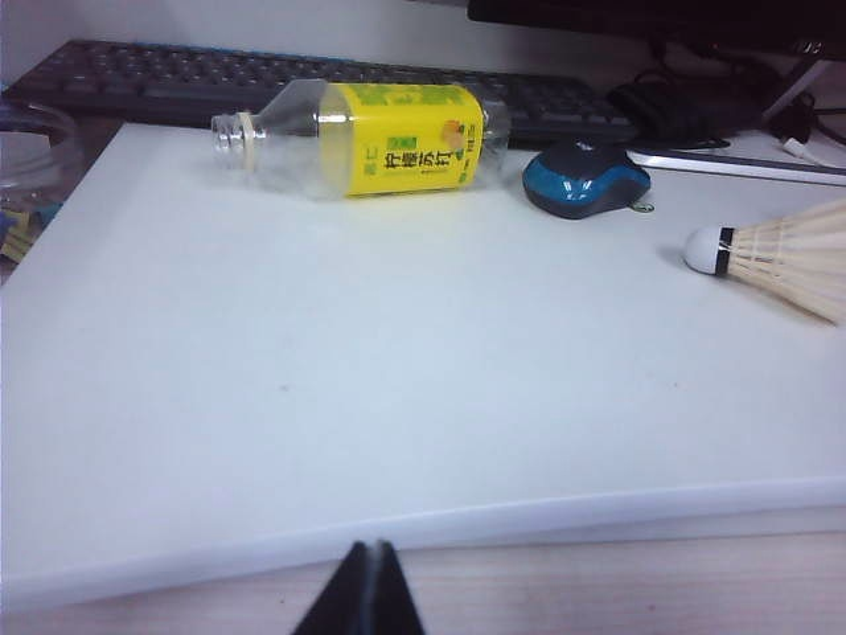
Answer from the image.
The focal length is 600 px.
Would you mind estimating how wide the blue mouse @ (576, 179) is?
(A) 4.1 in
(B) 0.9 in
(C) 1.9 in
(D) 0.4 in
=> C
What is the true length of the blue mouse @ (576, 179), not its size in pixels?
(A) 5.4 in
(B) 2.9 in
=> B
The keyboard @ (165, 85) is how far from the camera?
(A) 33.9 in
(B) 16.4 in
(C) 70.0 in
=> B
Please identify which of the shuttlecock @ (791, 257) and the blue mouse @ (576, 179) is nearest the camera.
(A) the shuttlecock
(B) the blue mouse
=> A
